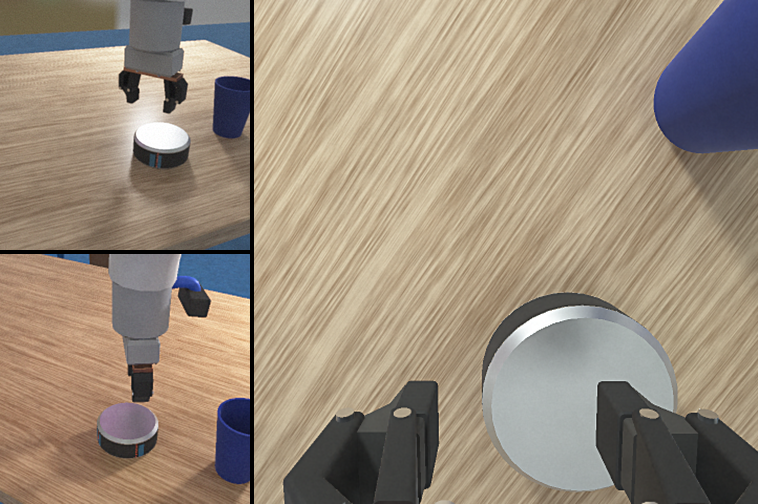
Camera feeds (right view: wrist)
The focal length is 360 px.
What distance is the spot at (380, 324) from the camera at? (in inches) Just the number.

7.1

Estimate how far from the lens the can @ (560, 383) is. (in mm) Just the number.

152

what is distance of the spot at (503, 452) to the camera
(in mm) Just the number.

155

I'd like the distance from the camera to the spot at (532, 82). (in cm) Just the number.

17.3

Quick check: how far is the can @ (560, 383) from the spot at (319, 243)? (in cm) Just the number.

13.3

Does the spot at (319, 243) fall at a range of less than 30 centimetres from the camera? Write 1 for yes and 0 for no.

1

